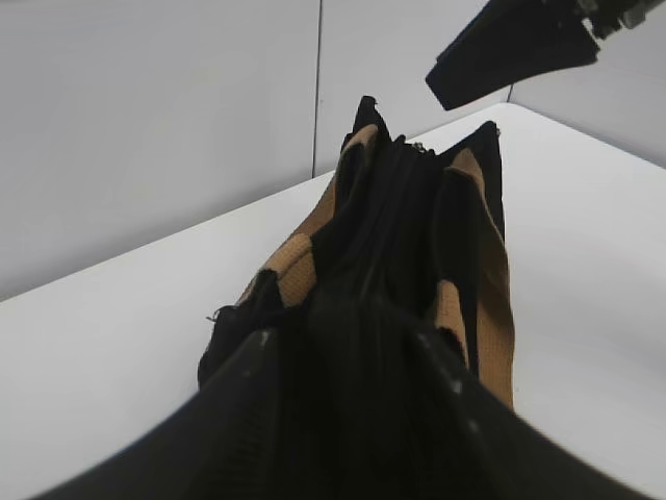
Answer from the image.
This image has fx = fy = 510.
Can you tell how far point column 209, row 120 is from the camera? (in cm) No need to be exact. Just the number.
48
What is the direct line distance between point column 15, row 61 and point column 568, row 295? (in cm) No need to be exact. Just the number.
48
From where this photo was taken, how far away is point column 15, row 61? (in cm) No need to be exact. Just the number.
35
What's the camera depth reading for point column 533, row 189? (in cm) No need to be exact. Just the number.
60
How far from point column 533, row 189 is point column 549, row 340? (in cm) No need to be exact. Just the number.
23
